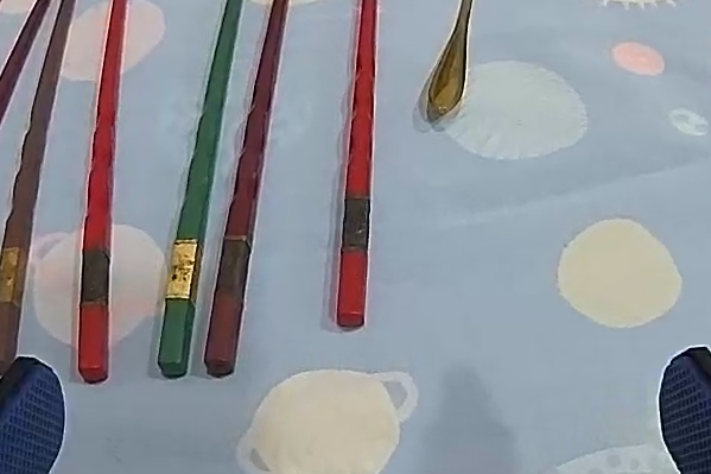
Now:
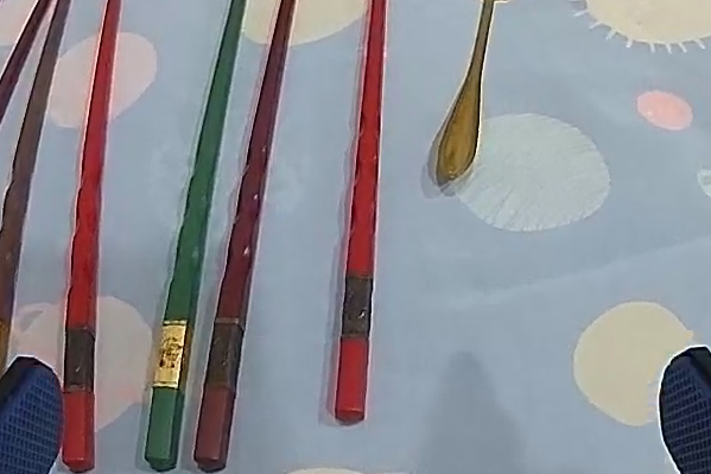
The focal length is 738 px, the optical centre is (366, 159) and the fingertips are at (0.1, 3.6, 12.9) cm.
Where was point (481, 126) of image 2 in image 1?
[468, 71]
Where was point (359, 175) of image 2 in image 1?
[356, 111]
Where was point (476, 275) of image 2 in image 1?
[465, 197]
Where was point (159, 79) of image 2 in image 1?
[167, 37]
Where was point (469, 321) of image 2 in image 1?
[460, 237]
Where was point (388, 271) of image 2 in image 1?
[384, 194]
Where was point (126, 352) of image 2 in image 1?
[140, 271]
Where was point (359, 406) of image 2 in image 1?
[359, 311]
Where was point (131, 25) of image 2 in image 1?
out of view
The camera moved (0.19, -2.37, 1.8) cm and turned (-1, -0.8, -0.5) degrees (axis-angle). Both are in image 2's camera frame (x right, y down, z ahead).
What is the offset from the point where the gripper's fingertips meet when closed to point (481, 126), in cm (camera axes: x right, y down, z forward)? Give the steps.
Match in image 1: (468, 71)
Lens distortion: small
With the camera's turn undone = (468, 71) rotated by (1, 0.8, 0.5) degrees = (480, 59)
Shift in y = 59 - 126 = -67 px
Pixels from centre = 59 - 159 = -100 px
Depth = (focal length * move down - pixels from centre * move ahead) / shift = (738 * (-2.37) - (-100) * 1.8) / (-67) = (-1749.06 - (-180)) / (-67) = -1569.06 / (-67) = 23.4 cm
Right of the camera = (x - centre x) * depth / focal length = (481 - 366) * 23.4 / 738 = 3.6 cm
Down from the camera = (y - centre y) * depth / focal length = (126 - 159) * 23.4 / 738 = -1.0 cm
Offset = (right, down, depth) - fingertips = (3.6, -1.0, 23.4) - (0.1, 3.6, 12.9) = (3.5, -4.6, 10.5) cm
Would the fingertips close on that exact spot? no
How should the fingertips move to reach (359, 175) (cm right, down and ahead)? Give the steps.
Match in image 1: (356, 111)
Lens distortion: small
With the camera's turn undone = (356, 111) rotated by (1, 0.8, 0.5) degrees = (367, 98)
Shift in y = 98 - 175 = -77 px
Pixels from centre = 98 - 159 = -61 px
Depth = (focal length * move down - pixels from centre * move ahead) / shift = (738 * (-2.37) - (-61) * 1.8) / (-77) = (-1749.06 - (-109.8)) / (-77) = -1639.26 / (-77) = 21.3 cm
Right of the camera = (x - centre x) * depth / focal length = (359 - 366) * 21.3 / 738 = -0.2 cm
Down from the camera = (y - centre y) * depth / focal length = (175 - 159) * 21.3 / 738 = 0.5 cm
Offset = (right, down, depth) - fingertips = (-0.2, 0.5, 21.3) - (0.1, 3.6, 12.9) = (-0.3, -3.1, 8.4) cm
Would the fingertips close on that exact spot? no
